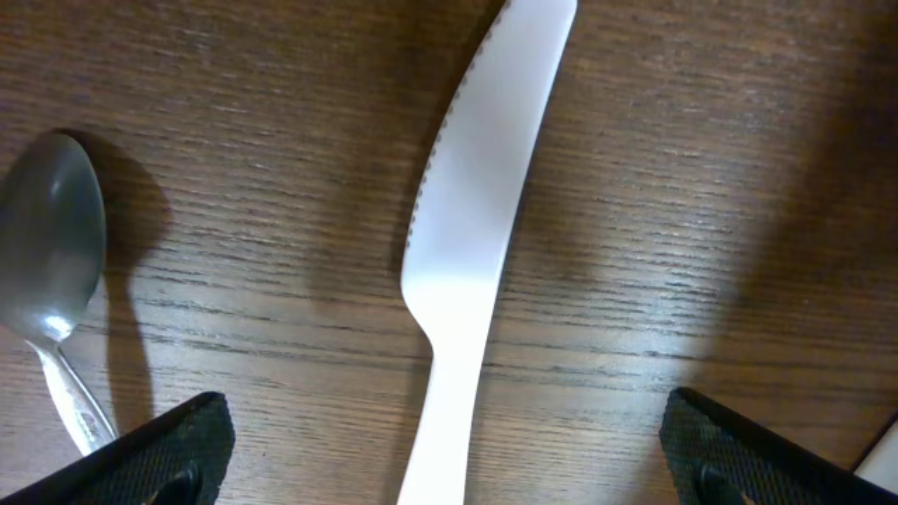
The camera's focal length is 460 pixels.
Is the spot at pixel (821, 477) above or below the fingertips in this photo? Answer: below
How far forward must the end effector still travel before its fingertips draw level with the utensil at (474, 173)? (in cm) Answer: ~2.1 centimeters
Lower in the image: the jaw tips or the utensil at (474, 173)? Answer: the jaw tips
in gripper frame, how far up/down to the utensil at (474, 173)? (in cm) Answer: up: 4.6 centimeters
